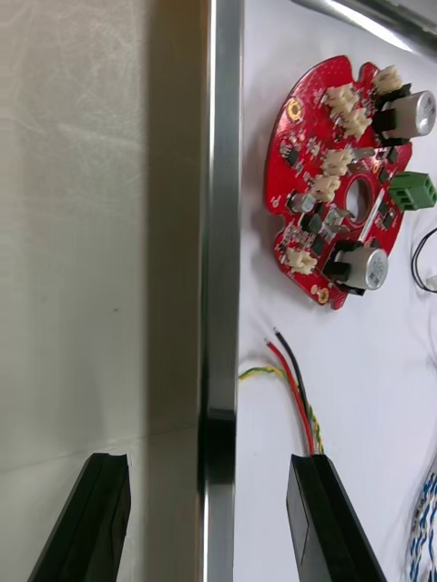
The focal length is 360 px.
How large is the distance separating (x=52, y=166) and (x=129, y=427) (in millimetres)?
86

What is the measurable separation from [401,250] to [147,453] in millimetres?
151

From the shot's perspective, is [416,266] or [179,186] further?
[416,266]

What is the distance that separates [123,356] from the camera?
0.385 feet

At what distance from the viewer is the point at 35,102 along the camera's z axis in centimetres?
9.9

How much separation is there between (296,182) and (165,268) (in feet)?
0.185

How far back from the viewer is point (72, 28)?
10.1 centimetres

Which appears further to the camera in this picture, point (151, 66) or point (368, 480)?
point (368, 480)

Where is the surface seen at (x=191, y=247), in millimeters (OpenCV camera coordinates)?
(-7, -15, 125)

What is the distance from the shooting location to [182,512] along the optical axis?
13.3 centimetres

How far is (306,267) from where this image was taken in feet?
0.429

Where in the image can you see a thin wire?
[414, 264]

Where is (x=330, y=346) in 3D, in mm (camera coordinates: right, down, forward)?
(54, 25, 162)

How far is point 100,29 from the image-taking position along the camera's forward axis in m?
0.105

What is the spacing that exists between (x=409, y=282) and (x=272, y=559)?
0.147 meters

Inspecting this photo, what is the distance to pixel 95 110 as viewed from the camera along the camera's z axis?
0.350 feet

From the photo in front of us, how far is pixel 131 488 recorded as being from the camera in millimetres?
123

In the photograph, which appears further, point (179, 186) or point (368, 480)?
point (368, 480)
